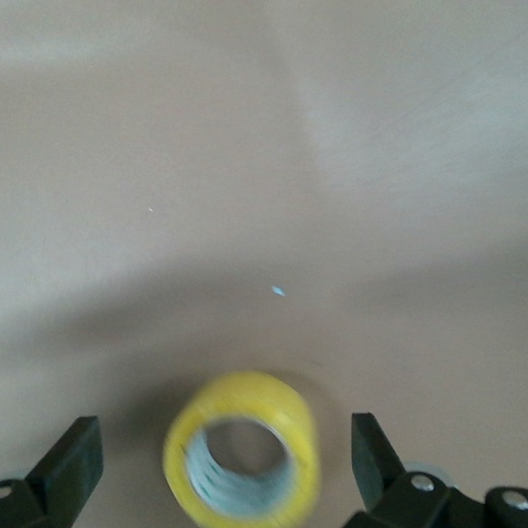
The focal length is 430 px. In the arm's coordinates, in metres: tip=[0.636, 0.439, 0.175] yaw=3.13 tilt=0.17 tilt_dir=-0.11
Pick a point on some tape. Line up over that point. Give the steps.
Tape: at (218, 497)
Spot straight below the gripper: (278, 317)
Gap right in the picture ≈ -0.040 m
Gap up in the picture ≈ -0.122 m
Picture right, in the arm's axes = (cos(yaw), sin(yaw)) = (cos(3.13), sin(3.13)) = (-1.000, 0.012)
Picture up, in the arm's axes = (-sin(yaw), cos(yaw)) = (-0.012, -1.000)
Move = gap right × picture right + gap up × picture up = -0.040 × (-1.000, 0.012) + (-0.122) × (-0.012, -1.000) = (0.041, 0.122) m
Goal = tip + move = (0.636, 0.439) + (0.041, 0.122) = (0.677, 0.561) m
Distance to move = √(0.041² + 0.122²) = 0.129 m
Lined up to begin with (within 0.02 m)? 0.129 ≥ 0.02, so no
